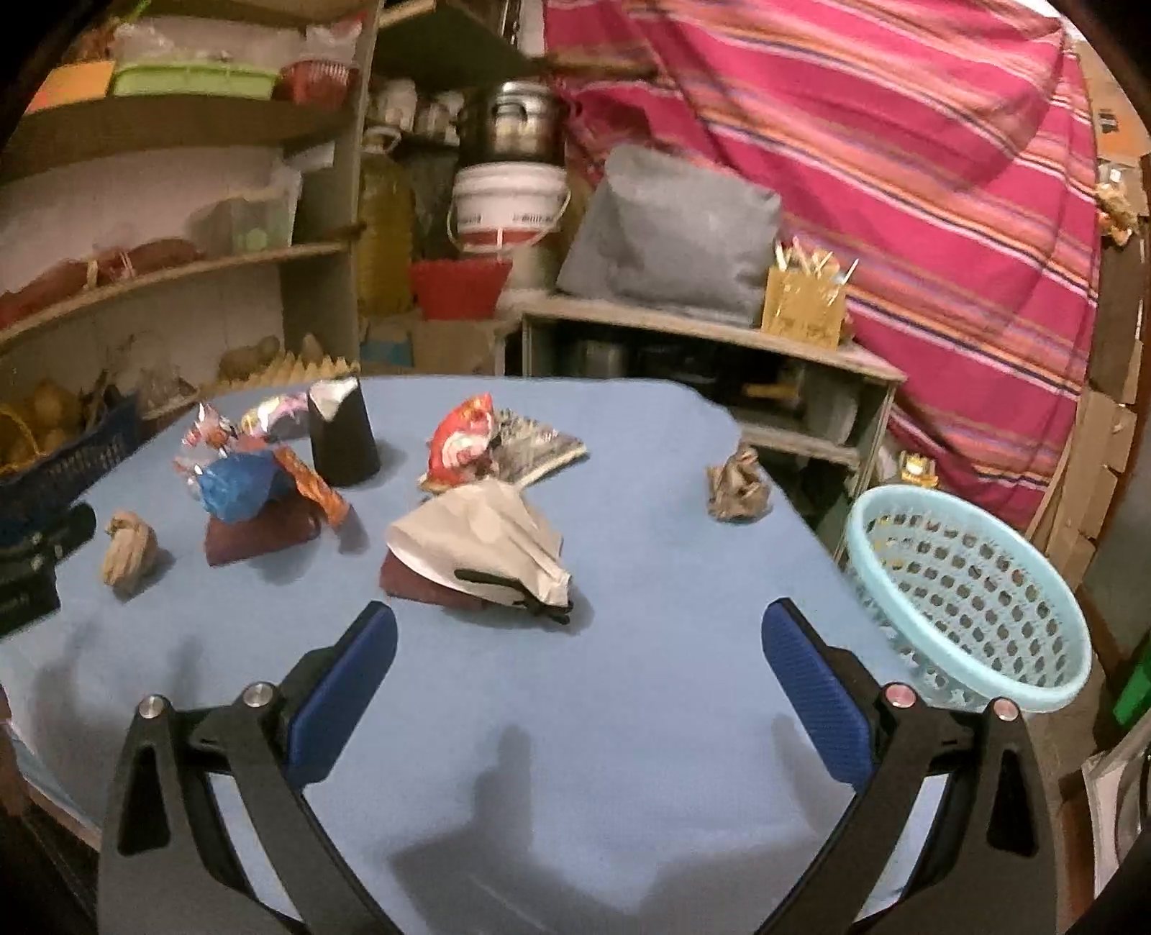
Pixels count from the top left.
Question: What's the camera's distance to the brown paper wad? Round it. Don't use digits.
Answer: eleven inches

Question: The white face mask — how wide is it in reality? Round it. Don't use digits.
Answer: three inches

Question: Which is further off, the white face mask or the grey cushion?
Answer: the grey cushion

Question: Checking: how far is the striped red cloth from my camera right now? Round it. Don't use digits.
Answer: twenty-eight inches

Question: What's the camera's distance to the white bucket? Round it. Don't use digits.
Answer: thirty-five inches

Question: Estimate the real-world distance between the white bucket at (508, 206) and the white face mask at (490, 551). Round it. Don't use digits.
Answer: thirty-eight inches

